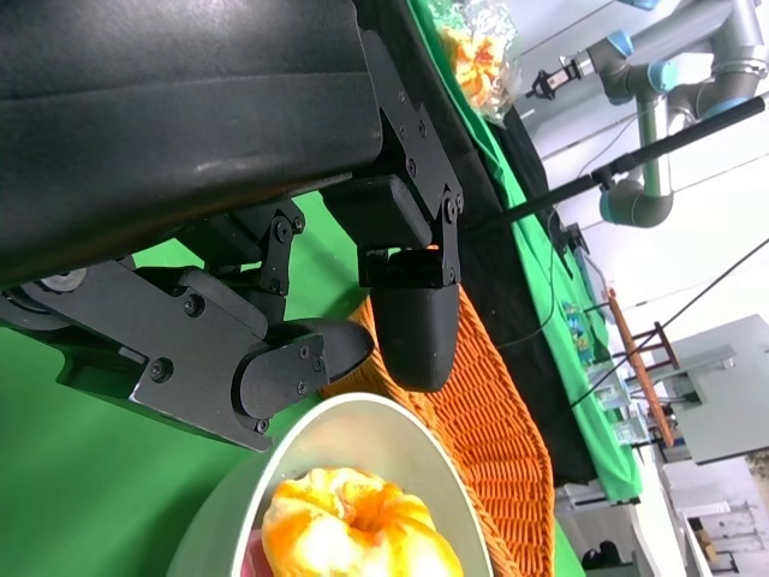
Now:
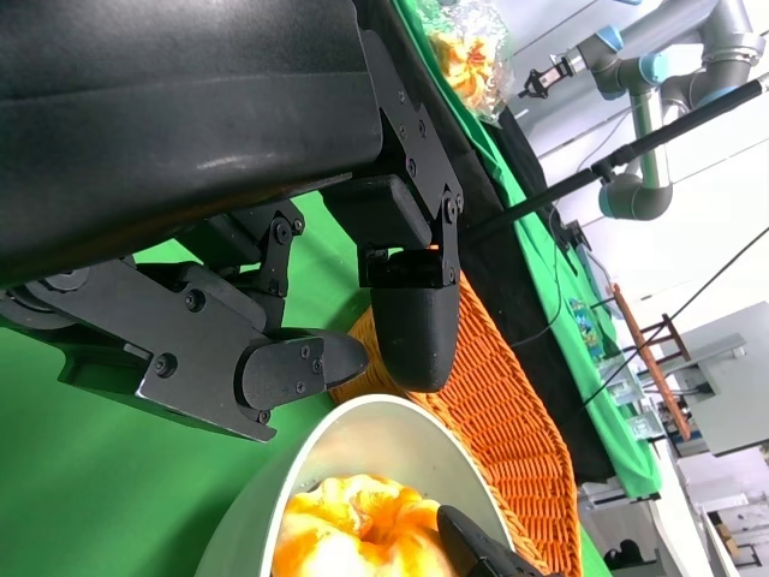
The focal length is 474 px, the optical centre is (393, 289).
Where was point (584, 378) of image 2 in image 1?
[572, 381]
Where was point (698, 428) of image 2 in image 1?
[682, 436]
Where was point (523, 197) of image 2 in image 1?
[523, 199]
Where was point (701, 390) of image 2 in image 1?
[688, 398]
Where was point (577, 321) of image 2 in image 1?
[569, 325]
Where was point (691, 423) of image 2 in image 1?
[677, 430]
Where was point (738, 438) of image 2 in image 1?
[722, 447]
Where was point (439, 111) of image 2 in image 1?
[443, 109]
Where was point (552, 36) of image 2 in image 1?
[562, 38]
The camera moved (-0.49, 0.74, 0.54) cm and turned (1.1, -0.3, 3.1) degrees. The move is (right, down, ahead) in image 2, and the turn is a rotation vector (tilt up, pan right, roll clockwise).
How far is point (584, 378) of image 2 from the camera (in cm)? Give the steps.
Same point in image 1: (572, 381)
Lens distortion: small
Corrected for the turn = (572, 381) rotated by (-1.1, 0.3, -3.1) degrees = (581, 381)
Disparity in x = 581 - 584 = -3 px, too small to triangulate
Depth ≈ 89.9 cm
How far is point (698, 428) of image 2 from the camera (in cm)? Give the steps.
Same point in image 1: (682, 436)
Lens distortion: small
Corrected for the turn = (682, 436) rotated by (-1.1, 0.3, -3.1) degrees = (695, 430)
Disparity in x = 695 - 698 = -3 px, too small to triangulate
Depth ≈ 130.6 cm
